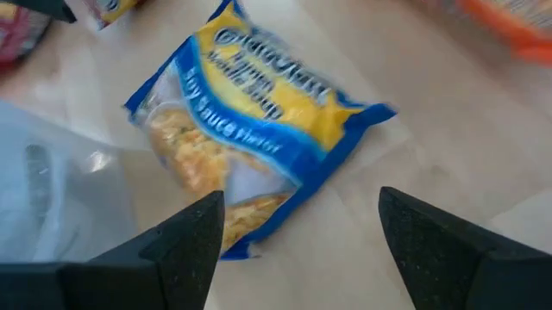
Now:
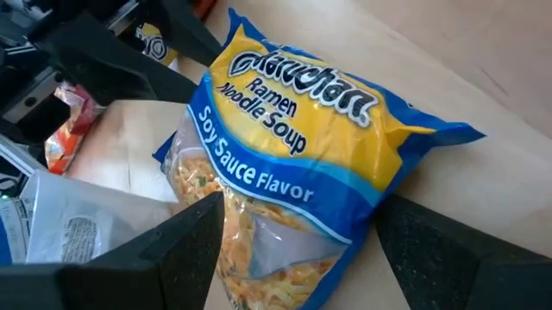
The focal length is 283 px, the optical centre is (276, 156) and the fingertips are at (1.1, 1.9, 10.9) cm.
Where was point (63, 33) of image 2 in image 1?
out of view
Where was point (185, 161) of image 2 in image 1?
[165, 112]
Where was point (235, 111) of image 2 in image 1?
[219, 76]
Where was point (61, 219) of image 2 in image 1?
[20, 156]
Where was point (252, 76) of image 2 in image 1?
[235, 50]
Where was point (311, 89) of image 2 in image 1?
[285, 72]
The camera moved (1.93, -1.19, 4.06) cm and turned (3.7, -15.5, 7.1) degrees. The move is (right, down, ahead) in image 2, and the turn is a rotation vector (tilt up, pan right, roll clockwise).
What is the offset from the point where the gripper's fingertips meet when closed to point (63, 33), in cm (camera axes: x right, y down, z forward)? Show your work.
In image 1: out of view, so can't triangulate
Estimated depth ≈ 14.6 cm
Right of the camera ≈ -11.1 cm
Down from the camera ≈ -6.5 cm
Offset = (right, down, depth) − fingertips = (-11.1, -6.5, 14.6) − (1.1, 1.9, 10.9) = (-12.2, -8.4, 3.7) cm
Would the fingertips close on that exact spot? no
